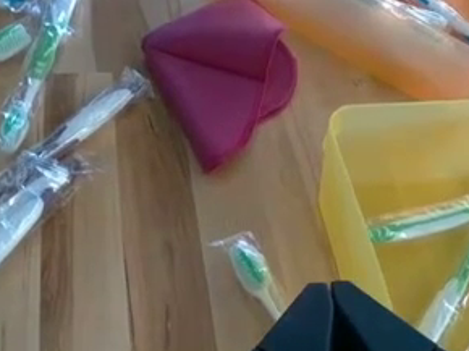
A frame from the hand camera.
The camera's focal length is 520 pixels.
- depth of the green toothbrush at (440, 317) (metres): 0.297
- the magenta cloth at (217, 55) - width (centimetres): 9.5
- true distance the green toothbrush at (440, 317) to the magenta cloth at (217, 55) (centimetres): 22.8
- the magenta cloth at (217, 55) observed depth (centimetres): 36.6
